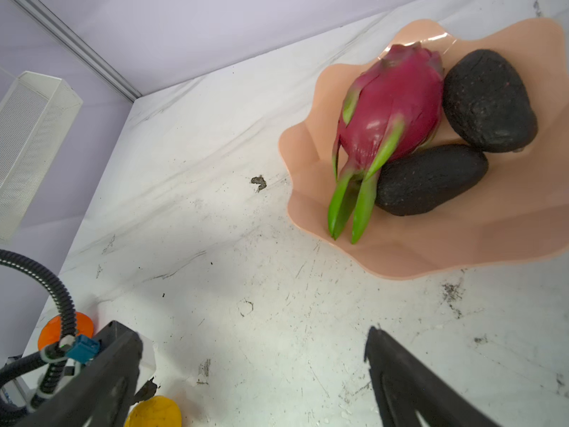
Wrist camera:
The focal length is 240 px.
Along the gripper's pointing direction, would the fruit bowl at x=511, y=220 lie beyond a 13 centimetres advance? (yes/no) no
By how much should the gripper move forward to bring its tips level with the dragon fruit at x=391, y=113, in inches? approximately 6 inches
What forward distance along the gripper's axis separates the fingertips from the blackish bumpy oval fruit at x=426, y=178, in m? approximately 0.14 metres
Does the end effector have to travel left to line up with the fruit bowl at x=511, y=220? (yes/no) no
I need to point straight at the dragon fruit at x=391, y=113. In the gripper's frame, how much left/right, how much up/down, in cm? right by 12 centimetres; up by 6 centimetres
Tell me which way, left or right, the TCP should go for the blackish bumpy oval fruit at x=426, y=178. right
